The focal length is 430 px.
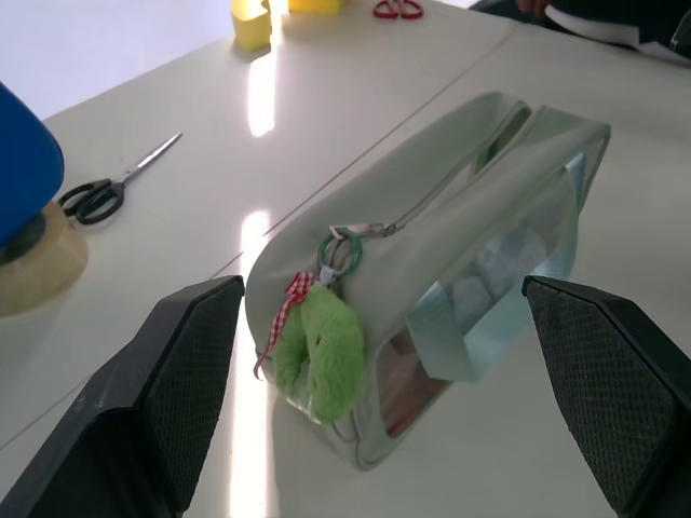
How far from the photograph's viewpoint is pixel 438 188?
0.236m

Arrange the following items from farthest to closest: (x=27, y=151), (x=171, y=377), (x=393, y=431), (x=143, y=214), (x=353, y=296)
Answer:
(x=143, y=214) > (x=27, y=151) > (x=393, y=431) > (x=353, y=296) > (x=171, y=377)

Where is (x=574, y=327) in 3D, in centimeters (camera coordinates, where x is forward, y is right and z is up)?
(8.3, 4.5, -1.3)

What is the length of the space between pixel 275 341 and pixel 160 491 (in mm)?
130

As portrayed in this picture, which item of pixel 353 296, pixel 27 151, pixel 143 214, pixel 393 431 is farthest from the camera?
pixel 143 214

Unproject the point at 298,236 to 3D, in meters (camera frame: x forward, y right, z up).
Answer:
(0.212, -0.023, 0.012)

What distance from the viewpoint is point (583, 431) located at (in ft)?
0.262

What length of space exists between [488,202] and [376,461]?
0.177m

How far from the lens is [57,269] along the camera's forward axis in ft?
1.195

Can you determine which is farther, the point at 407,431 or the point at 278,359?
the point at 407,431

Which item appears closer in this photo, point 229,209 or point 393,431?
point 393,431

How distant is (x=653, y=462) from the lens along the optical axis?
6.2cm

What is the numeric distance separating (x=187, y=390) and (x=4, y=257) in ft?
1.212

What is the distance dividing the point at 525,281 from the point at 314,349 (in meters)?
0.091

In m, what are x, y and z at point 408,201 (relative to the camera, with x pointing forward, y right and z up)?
(0.231, 0.034, 0.032)

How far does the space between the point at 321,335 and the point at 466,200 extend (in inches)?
3.92

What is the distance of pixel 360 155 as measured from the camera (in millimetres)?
486

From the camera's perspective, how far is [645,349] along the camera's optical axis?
0.066 metres

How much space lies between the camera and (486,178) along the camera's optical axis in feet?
0.726

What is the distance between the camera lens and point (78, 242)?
0.385 meters

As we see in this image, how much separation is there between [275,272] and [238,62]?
1.731 feet

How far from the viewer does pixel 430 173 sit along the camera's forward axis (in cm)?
24.0

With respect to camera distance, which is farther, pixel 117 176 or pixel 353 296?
pixel 117 176
